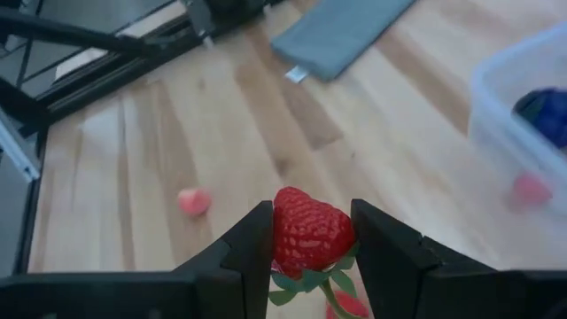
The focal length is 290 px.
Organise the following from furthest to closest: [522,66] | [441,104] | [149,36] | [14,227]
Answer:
[149,36], [14,227], [441,104], [522,66]

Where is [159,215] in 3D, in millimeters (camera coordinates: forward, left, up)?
(327, 143, -62)

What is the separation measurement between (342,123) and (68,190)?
37.6cm

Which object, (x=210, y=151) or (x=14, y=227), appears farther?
(x=14, y=227)

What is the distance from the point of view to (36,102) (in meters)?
0.464

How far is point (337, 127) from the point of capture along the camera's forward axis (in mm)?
319

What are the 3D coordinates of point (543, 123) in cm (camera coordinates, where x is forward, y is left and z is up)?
(21.6, -19.6, 2.8)

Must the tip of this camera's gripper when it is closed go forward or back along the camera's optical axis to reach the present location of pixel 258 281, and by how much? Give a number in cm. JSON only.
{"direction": "back", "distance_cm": 3.5}

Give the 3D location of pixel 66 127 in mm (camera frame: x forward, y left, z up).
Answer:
(472, 360, 56)

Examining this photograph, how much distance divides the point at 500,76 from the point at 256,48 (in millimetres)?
316

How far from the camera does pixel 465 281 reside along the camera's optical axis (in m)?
0.047

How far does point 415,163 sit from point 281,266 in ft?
0.722

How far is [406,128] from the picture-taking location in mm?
295

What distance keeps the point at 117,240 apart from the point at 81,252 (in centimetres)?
4.9

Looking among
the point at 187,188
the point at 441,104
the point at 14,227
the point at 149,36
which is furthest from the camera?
the point at 149,36

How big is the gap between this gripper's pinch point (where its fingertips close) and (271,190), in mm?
196

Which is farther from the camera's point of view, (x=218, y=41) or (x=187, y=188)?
(x=218, y=41)

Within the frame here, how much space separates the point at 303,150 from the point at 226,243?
25.1 centimetres

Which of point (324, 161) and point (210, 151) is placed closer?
point (324, 161)

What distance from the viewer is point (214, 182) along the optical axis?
32.8cm

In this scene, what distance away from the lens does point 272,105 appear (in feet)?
1.191

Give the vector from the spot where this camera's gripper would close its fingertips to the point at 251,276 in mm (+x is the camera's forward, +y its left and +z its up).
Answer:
(-42, 18, -9)

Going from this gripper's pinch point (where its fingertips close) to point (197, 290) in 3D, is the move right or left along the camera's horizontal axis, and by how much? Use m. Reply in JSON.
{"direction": "left", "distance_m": 0.022}

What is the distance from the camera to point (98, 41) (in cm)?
41.9

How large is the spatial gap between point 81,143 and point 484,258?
1.716 ft

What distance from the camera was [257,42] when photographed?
1.433 ft

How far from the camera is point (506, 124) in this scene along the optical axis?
188 mm
